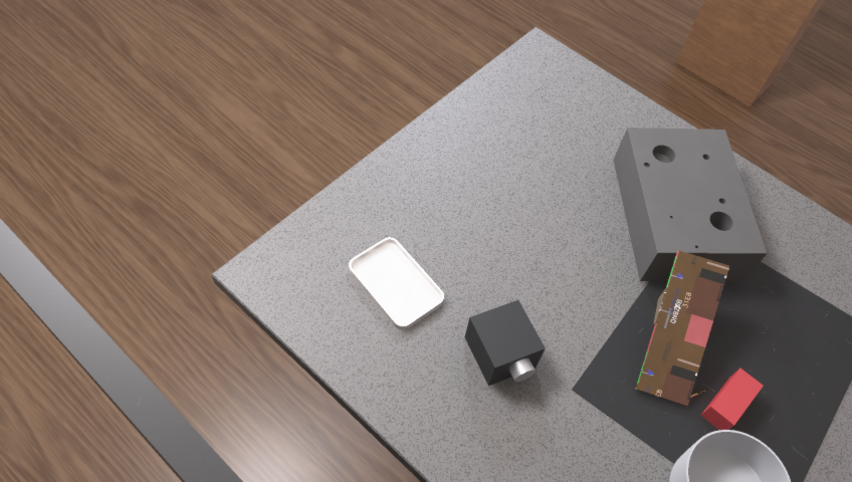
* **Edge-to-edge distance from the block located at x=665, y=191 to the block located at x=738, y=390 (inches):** 5.7
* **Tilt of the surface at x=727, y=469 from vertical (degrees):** 90
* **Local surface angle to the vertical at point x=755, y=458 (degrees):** 2
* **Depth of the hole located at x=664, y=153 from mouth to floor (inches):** 0.7
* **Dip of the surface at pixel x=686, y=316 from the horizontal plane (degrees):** 29
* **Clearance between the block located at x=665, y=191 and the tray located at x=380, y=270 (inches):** 11.1
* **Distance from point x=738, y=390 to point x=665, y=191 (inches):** 11.2
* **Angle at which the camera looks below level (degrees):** 57
